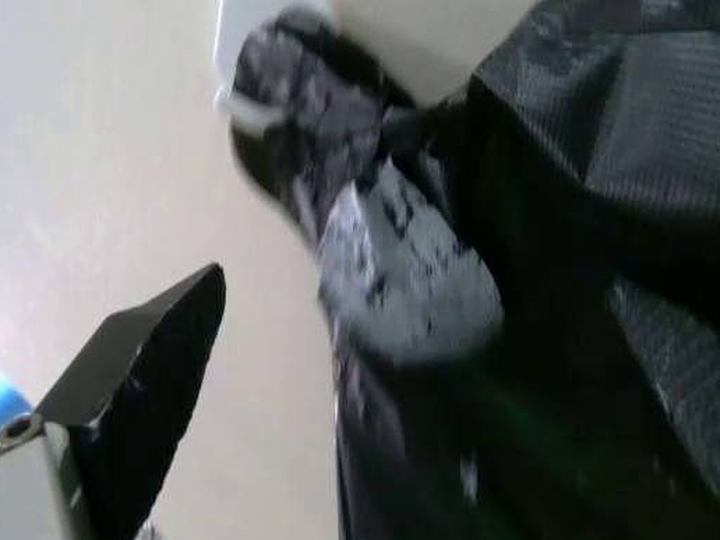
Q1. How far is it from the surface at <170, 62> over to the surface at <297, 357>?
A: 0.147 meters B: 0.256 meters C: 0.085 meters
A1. A

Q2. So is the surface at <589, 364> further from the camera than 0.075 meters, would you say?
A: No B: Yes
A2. B

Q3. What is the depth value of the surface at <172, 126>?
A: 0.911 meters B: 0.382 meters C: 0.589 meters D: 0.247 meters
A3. D

